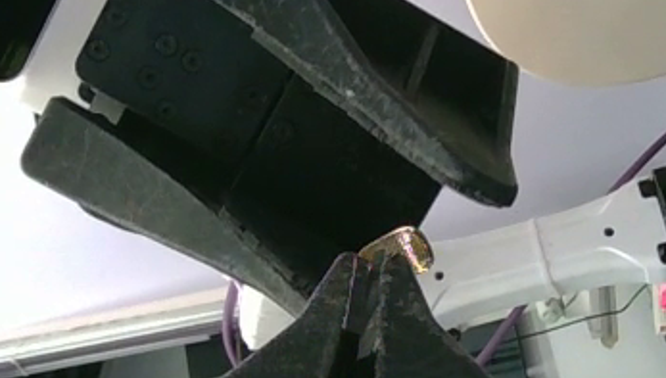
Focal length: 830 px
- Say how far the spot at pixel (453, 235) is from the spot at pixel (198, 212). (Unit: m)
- From the spot at pixel (453, 235) to the spot at pixel (198, 212) it is 0.738 m.
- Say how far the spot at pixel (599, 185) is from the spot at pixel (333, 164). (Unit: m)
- From the spot at pixel (599, 185) to the spot at pixel (333, 164) it is 0.751 m.
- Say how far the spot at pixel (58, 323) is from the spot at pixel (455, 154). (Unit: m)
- From the spot at pixel (58, 323) to the spot at pixel (455, 154) it is 0.980 m.
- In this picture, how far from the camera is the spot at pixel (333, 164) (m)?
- Seen from the camera, the spot at pixel (333, 164) lies at a depth of 0.226 m.
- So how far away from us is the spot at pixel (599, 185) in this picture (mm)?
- The z-distance from the camera to the spot at pixel (599, 185) is 914 mm.
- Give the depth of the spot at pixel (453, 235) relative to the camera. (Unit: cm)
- The spot at pixel (453, 235) appears at a camera distance of 91.7 cm.
